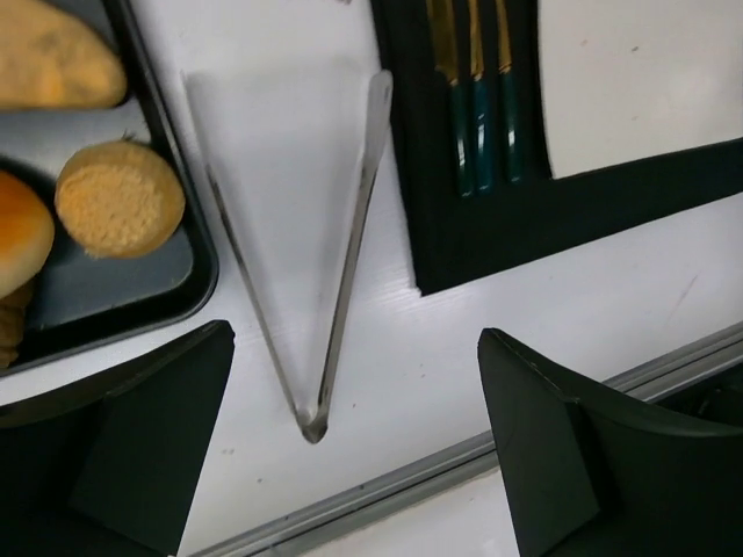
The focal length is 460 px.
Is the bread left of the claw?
Yes.
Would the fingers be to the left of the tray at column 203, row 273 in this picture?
No.
